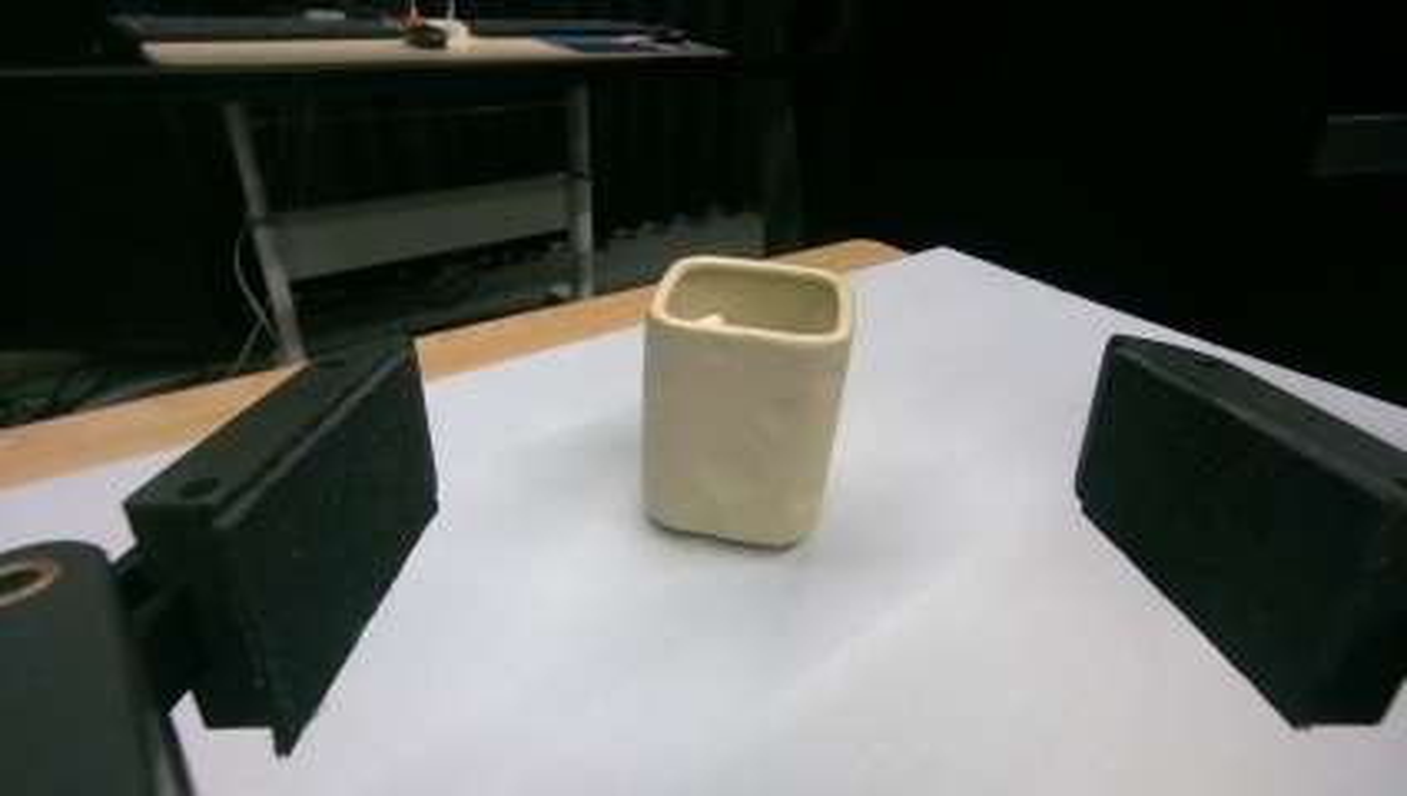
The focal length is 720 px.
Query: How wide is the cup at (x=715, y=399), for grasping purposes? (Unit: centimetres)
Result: 7.7 cm
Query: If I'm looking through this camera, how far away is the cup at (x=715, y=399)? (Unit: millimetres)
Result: 287 mm
